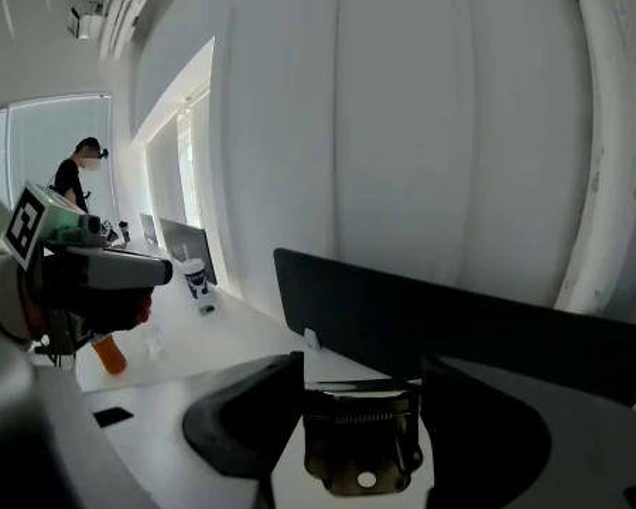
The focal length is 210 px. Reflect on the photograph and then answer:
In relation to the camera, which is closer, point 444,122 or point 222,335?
point 444,122

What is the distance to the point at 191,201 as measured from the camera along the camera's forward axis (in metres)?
1.44

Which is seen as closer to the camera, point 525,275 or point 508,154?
point 508,154

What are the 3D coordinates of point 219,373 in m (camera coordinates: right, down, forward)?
(-0.038, 0.043, 0.072)

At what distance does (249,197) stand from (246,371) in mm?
697

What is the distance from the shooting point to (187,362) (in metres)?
0.53

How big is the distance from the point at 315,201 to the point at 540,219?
1.603 ft

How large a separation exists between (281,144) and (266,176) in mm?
109

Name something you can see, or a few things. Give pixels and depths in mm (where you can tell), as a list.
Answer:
- white table (209, 342): 596 mm
- person (71, 178)

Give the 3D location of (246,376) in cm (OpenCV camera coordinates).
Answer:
(-2.7, 4.4, 7.3)

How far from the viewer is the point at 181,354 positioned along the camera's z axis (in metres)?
0.56

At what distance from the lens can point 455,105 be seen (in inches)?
10.97

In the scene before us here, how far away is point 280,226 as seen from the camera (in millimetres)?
647

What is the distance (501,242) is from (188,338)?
2.790 feet

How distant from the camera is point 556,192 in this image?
21.1cm

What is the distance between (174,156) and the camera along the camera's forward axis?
4.860 feet

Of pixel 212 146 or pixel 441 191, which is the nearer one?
pixel 441 191

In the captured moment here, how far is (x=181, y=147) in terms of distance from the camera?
1369mm
